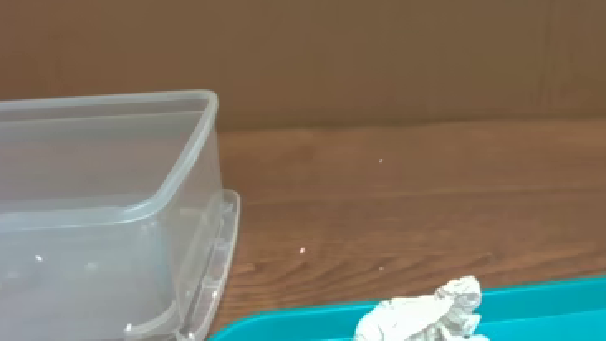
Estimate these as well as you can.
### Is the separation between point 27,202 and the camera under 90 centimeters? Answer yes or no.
Yes

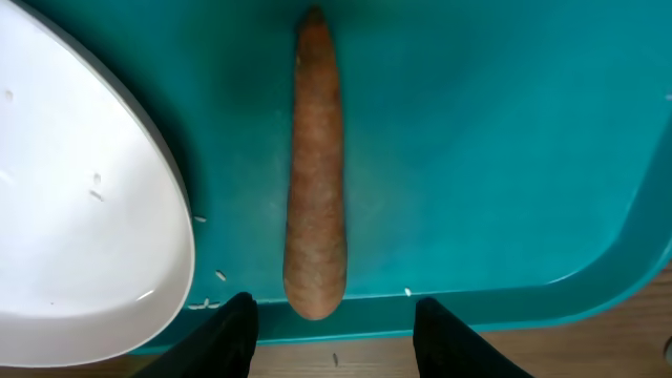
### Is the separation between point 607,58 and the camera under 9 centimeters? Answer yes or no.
No

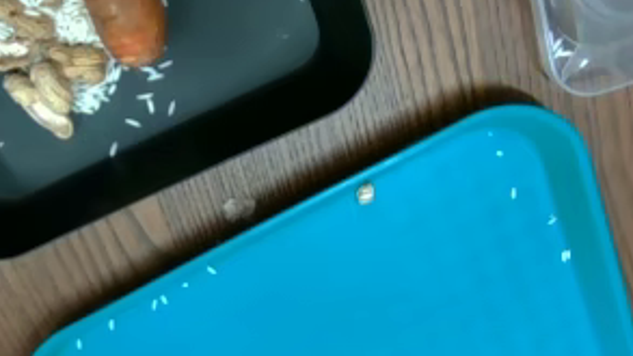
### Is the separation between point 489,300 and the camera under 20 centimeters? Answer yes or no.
No

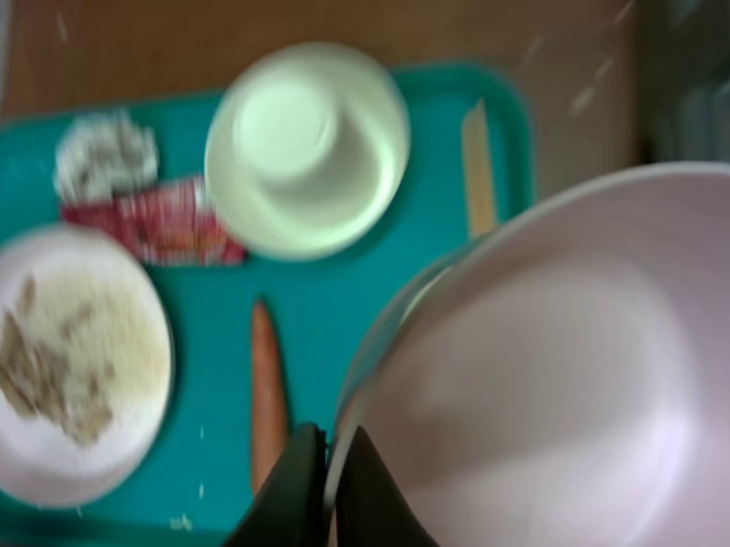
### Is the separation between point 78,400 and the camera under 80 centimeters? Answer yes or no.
Yes

